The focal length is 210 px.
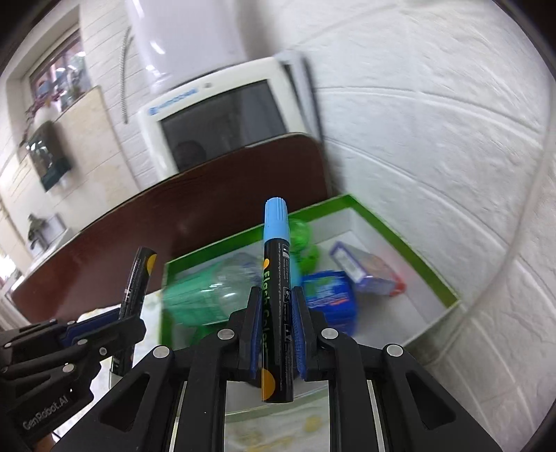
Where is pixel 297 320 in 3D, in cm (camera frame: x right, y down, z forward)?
(0.9, 3.7, 9.1)

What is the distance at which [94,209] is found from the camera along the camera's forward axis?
0.67 m

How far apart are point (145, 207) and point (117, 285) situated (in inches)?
7.33

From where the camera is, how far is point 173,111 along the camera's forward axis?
257mm

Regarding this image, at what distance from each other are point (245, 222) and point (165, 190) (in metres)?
0.13

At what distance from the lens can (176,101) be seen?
252mm

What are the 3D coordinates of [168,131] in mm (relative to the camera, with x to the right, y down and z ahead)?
(-165, -162, 268)

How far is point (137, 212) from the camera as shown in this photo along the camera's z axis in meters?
0.27

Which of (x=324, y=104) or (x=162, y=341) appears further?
(x=324, y=104)

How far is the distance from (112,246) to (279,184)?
29.6 centimetres

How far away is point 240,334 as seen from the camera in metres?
0.08

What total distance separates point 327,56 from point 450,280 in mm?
250

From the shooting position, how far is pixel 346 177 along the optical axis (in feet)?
0.86

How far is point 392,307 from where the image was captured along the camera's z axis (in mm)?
217

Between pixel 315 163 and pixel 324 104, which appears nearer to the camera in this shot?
pixel 324 104

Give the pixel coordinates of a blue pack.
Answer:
[330, 292]

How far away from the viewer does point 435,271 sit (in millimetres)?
152

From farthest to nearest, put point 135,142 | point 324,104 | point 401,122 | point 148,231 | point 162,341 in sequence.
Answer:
1. point 135,142
2. point 148,231
3. point 324,104
4. point 162,341
5. point 401,122

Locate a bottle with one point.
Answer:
(209,289)

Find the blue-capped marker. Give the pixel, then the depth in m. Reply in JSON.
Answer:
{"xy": [276, 289], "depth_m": 0.112}
